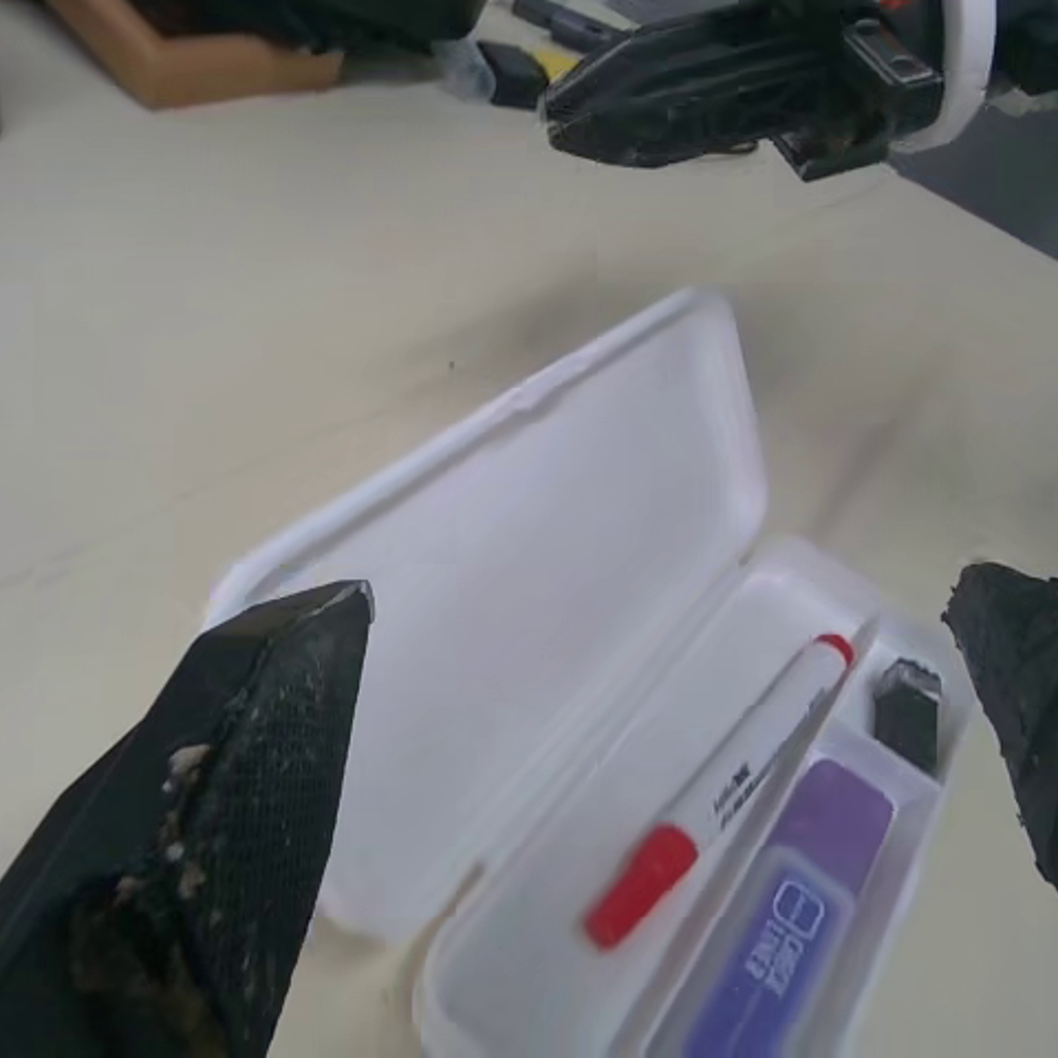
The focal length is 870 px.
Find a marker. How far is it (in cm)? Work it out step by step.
Pixel: (726, 781)
Edge pixels: (697, 772), (741, 809)
Size in the image = √((741 - 697)² + (809 - 772)²) = 57 px
True size ≈ 1.5 cm
Depth = focal length · true size / size in the image = 870 · 1.5 / 57 = 22.9 cm
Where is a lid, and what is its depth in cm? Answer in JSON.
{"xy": [521, 501], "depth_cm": 21.0}
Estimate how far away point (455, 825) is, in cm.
20.2
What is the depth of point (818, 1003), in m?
0.202
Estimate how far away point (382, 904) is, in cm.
18.6
